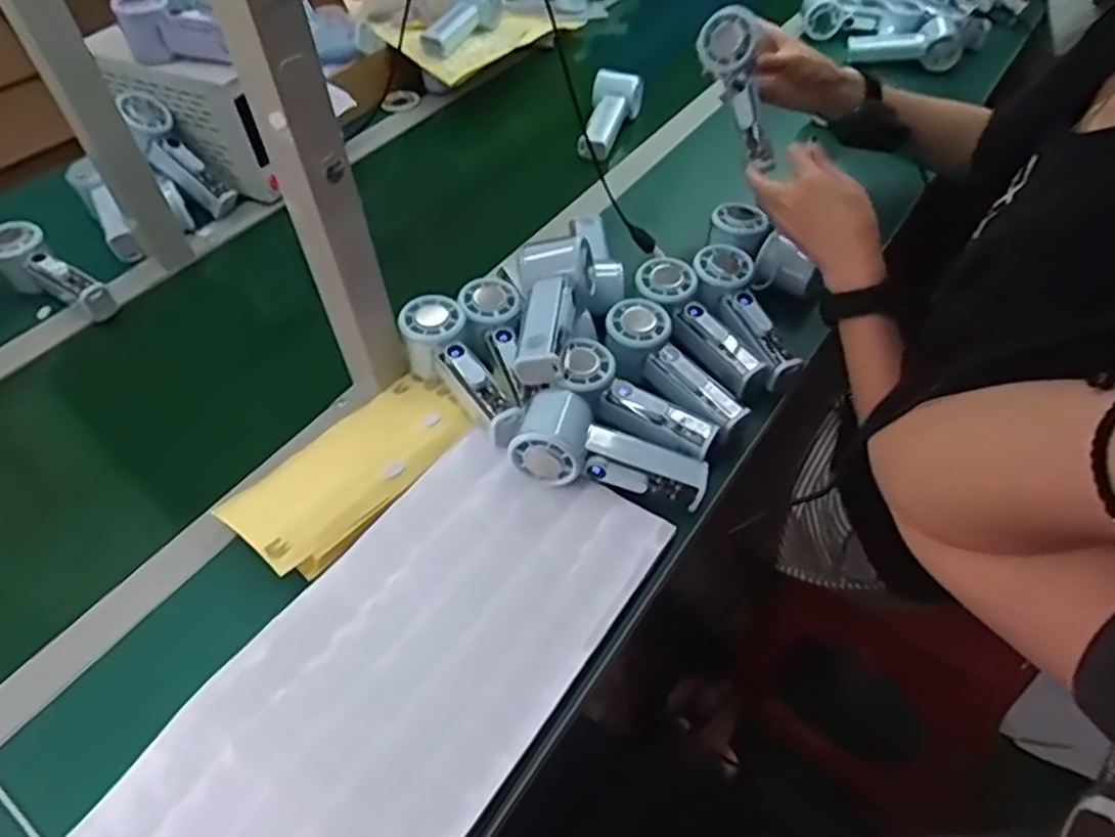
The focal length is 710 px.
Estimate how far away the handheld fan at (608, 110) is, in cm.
93.8
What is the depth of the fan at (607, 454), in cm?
56.6
